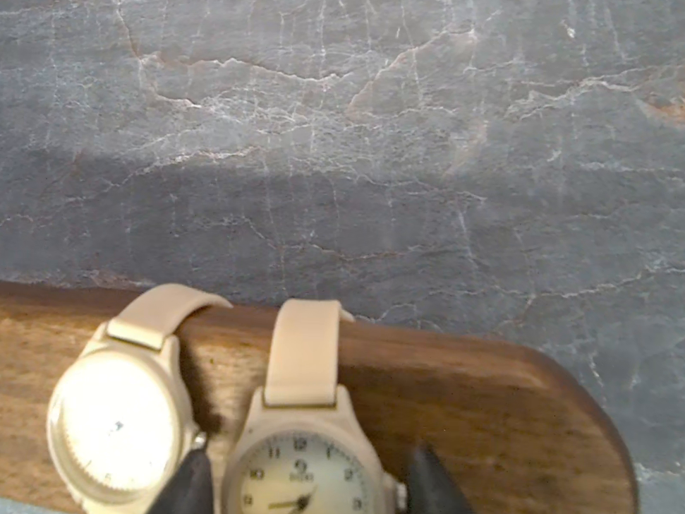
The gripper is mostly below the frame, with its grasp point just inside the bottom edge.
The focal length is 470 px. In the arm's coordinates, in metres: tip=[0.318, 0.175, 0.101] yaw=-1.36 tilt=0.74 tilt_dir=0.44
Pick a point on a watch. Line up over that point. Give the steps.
Watch: at (313, 499)
Going straight down, the gripper lands at: (308, 480)
Offset right in the picture ~ 0.004 m
Offset up in the picture ~ 0.001 m
Picture right, in the arm's axes = (cos(yaw), sin(yaw)) = (cos(-1.36), sin(-1.36)) = (0.209, -0.978)
Picture up, in the arm's axes = (-sin(yaw), cos(yaw)) = (0.978, 0.209)
Move = offset right * picture right + offset up * picture up = 0.004 * (0.209, -0.978) + 0.001 * (0.978, 0.209) = (0.002, -0.004) m
New position = tip + move = (0.318, 0.175) + (0.002, -0.004) = (0.320, 0.171) m
Distance to move = sqrt(0.002**2 + (-0.004)**2) = 0.004 m
Lined up before the move (within 0.02 m)? 0.004 < 0.02, so yes
